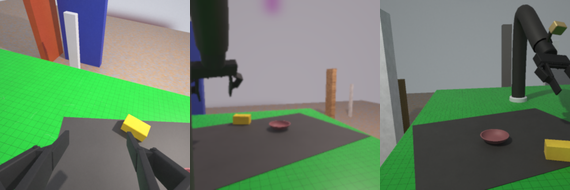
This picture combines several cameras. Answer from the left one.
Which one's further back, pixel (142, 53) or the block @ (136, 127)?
pixel (142, 53)
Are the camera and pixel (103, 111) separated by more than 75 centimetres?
no
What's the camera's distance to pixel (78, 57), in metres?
1.365 metres
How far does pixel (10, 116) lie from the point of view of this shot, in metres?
0.343 metres
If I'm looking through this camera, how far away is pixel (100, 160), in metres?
0.270 metres
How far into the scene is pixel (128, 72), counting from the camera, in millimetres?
1751 millimetres
